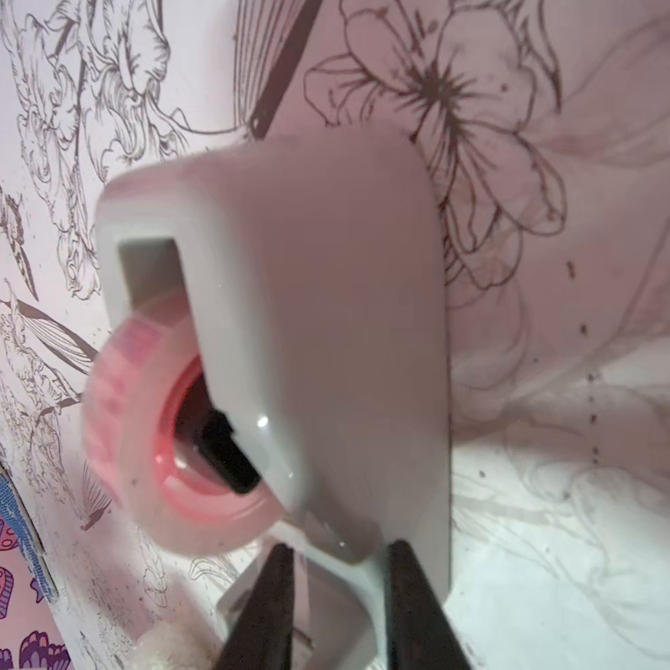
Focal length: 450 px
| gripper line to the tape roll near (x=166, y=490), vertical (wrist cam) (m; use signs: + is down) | -0.028 |
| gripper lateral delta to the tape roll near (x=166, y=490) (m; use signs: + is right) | -0.030 |
